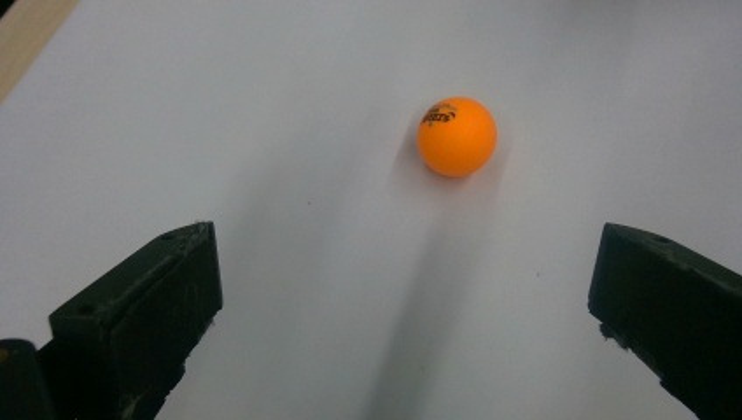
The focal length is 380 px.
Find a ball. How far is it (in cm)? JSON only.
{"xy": [455, 137], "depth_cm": 18.1}
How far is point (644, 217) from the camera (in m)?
0.19
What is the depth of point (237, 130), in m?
0.24
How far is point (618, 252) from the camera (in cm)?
7.2
